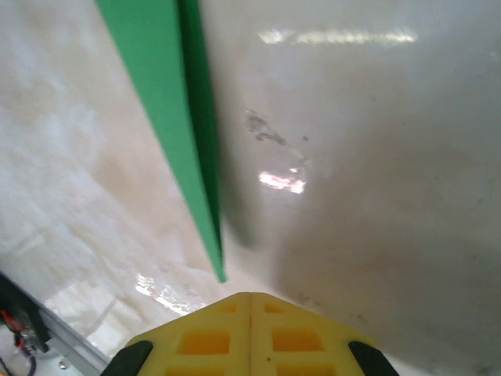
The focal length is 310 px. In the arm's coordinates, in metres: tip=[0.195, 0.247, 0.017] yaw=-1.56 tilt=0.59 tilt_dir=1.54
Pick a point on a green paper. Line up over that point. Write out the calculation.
Green paper: pixel (168, 94)
Spot straight below the gripper: (266, 292)
Error right in the image ≈ -0.028 m
Error up in the image ≈ 0.059 m
Image right, in the arm's axes = (cos(yaw), sin(yaw)) = (cos(-1.56), sin(-1.56)) = (0.011, -1.000)
Image up, in the arm's axes = (-sin(yaw), cos(yaw)) = (1.000, 0.011)
Move = error right · image right + error up · image up = -0.028 · (0.011, -1.000) + 0.059 · (1.000, 0.011) = (0.059, 0.029) m
Target = tip + move = (0.195, 0.247) + (0.059, 0.029) = (0.254, 0.276) m
Distance to move = √(0.059² + 0.029²) = 0.066 m
Lined up before moving (within 0.02 m)? 0.066 ≥ 0.02, so no
